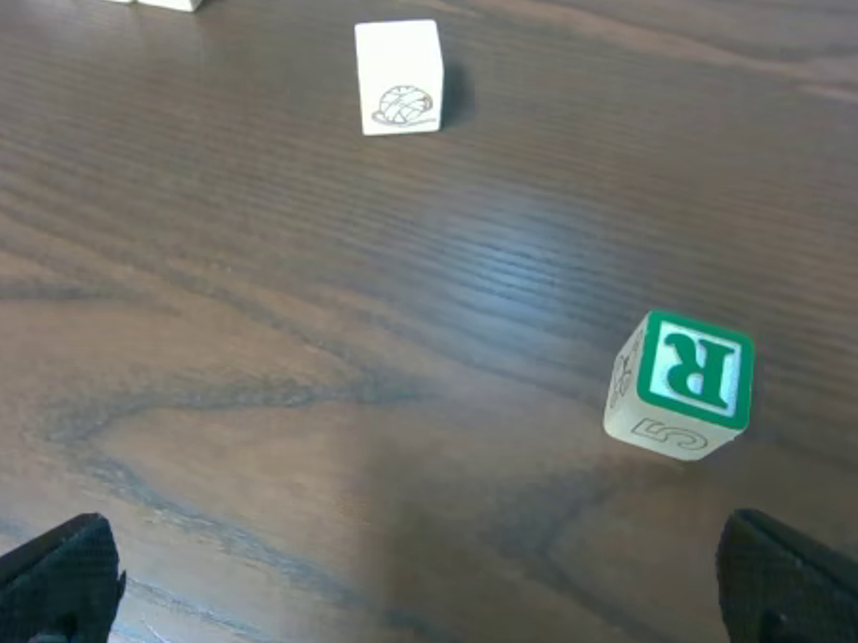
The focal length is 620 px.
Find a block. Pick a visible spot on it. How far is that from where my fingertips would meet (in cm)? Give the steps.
Where the fingertips would meet: pixel (406, 561), depth ≈ 9.5 cm
Block: pixel (677, 403), depth ≈ 16.3 cm
Forward = object depth - fingertip depth = 16.3 - 9.5 = 6.8 cm
Right of the fingertips ≈ 7.2 cm
Down from the fingertips ≈ -1.7 cm
Straight-line distance = √(forward² + right² + down²) = √(6.8² + 7.2² + (-1.7)²) = 10.0 cm
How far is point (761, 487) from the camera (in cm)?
18.3
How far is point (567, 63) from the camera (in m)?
0.262
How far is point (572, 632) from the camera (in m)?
0.165
